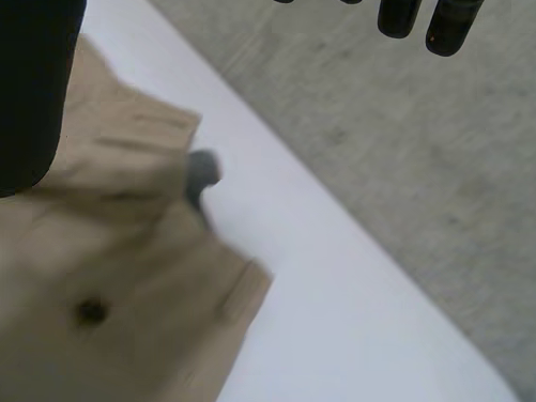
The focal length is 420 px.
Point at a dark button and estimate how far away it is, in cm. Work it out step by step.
Pixel: (91, 310)
Edge pixels: (91, 298), (91, 325)
Size in pixels = 325 - 298 = 27 px
Physical size: about 1.6 cm
Depth = focal length * physical size / size in pixels = 420 * 1.6 / 27 = 24.9 cm
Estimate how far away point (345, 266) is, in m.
0.509
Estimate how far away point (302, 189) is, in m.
0.595
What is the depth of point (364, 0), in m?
0.594
